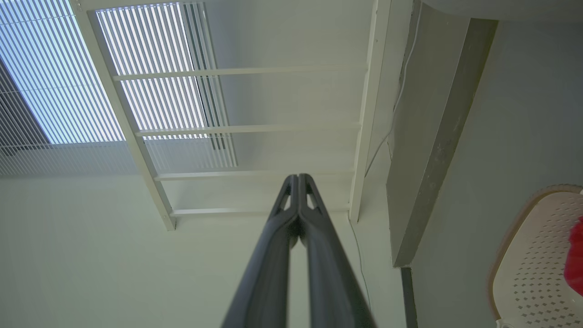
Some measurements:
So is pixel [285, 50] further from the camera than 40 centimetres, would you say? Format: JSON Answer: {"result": true}
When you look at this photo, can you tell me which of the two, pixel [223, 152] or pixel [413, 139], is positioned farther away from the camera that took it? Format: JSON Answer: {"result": "pixel [223, 152]"}
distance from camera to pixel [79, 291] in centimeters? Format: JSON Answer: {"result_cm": 97.7}
